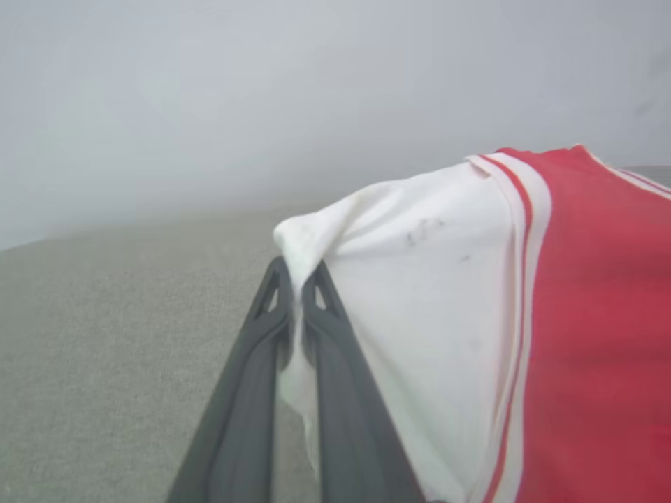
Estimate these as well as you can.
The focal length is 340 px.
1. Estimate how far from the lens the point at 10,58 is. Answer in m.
0.370 meters
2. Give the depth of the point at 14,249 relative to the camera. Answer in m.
0.380 meters
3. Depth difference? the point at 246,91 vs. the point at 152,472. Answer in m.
0.257 meters
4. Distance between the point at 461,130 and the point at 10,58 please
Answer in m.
0.662 meters
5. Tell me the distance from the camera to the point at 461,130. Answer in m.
0.603 meters
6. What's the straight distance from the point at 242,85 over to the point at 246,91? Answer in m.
0.010 meters
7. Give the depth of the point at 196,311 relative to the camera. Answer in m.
0.303 meters
